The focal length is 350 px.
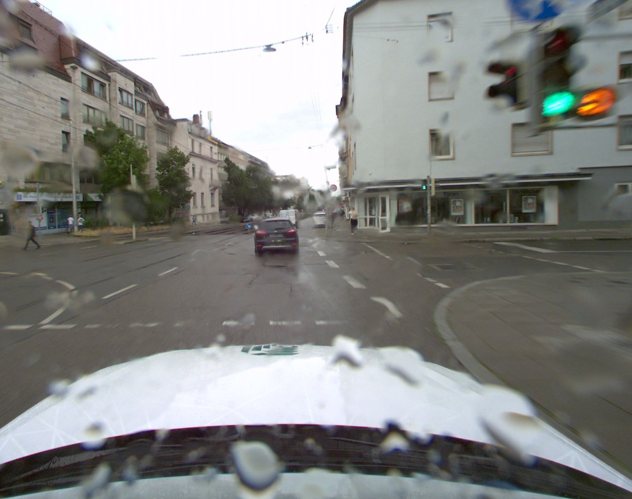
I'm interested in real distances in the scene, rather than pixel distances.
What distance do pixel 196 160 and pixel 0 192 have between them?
1205 inches

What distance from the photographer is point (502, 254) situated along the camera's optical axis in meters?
13.2

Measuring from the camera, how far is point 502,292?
6.67 meters

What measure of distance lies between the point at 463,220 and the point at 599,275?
1502 centimetres

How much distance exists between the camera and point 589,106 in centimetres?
340

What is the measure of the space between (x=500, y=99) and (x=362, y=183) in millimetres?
17324

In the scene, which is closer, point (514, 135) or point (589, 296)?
point (589, 296)

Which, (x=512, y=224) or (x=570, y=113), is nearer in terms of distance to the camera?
(x=570, y=113)

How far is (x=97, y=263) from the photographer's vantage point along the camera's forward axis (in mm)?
11115

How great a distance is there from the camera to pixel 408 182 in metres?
19.1

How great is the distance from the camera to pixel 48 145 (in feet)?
88.9

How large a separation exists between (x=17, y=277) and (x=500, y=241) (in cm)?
1863

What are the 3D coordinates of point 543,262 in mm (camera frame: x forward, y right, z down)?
(10957, 6277, 291)

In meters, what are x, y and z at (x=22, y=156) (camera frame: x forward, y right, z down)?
(24.73, -24.31, -7.52)

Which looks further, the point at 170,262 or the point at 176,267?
the point at 170,262

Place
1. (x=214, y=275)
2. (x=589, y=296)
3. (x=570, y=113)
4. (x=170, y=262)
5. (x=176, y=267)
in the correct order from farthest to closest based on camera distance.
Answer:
1. (x=170, y=262)
2. (x=176, y=267)
3. (x=214, y=275)
4. (x=589, y=296)
5. (x=570, y=113)

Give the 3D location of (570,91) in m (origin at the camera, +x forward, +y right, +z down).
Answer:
(3.47, 2.32, -1.47)

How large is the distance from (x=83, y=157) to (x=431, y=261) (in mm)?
34549

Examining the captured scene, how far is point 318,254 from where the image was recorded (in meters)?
13.5

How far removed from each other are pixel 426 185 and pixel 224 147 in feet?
213

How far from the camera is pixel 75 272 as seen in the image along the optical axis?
939 centimetres

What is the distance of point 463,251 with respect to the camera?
14232mm

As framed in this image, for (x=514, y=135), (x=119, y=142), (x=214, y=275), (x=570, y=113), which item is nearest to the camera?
(x=570, y=113)
